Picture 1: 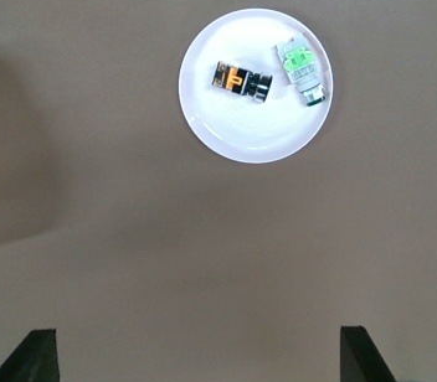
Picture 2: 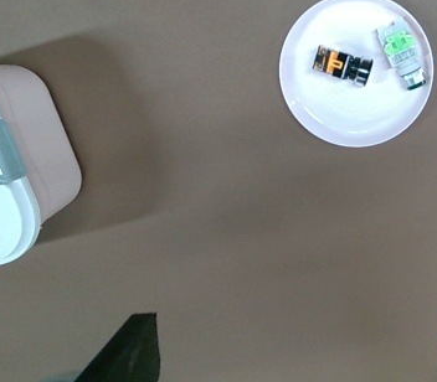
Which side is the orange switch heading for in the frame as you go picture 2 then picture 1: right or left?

left

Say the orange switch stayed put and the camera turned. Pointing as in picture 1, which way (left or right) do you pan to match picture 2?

left

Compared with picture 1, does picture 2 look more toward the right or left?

left

